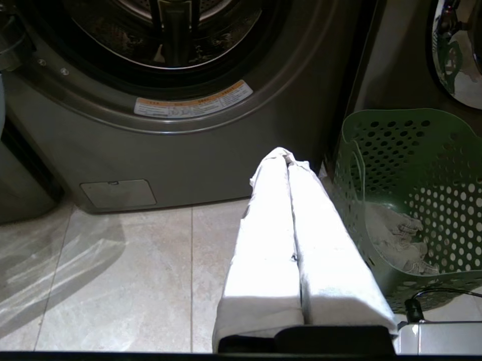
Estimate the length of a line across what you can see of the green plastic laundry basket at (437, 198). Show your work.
True span ≈ 37.9 cm
Endpoints: (410, 109), (466, 290)
Span in pixels = √((466 - 410)² + (290 - 109)²) = 189 px
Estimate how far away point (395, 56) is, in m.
0.62
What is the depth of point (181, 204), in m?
0.88
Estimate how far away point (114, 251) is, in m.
0.82
